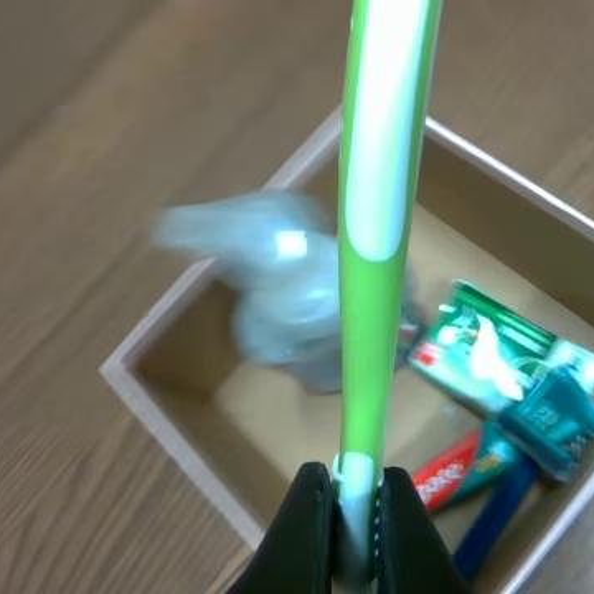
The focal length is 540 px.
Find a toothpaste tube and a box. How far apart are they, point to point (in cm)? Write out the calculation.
Toothpaste tube: at (482, 456), depth ≈ 26.4 cm
Box: at (233, 418), depth ≈ 33.1 cm
Gap in the image plane ≈ 13.9 cm
Depth gap = 33.1 − 26.4 = 6.7 cm
Total distance = √(gap in the image plane² + depth gap²) = √(13.9² + 6.7²) = 15.4 cm
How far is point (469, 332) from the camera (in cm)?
28.9
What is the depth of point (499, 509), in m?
0.259
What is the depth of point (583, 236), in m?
0.225
